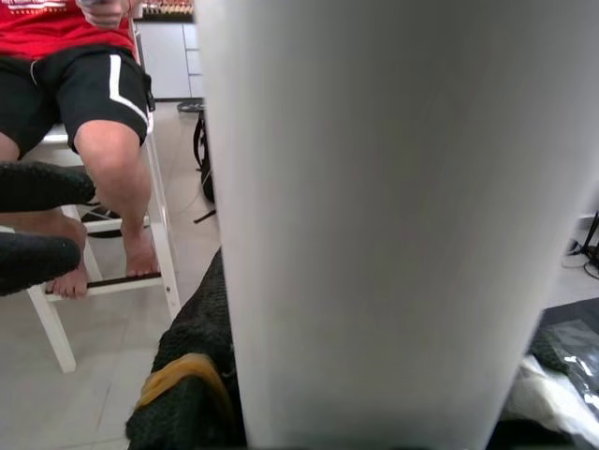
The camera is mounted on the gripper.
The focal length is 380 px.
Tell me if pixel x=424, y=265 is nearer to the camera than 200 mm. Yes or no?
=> Yes.
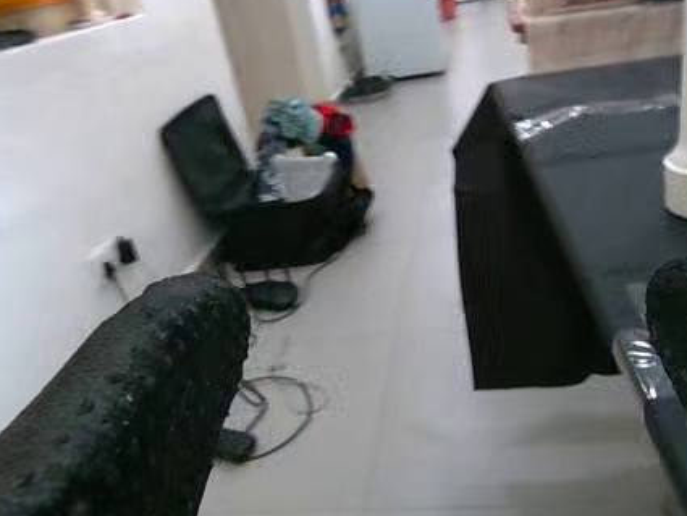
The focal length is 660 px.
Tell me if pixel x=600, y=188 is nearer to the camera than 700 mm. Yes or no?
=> Yes.
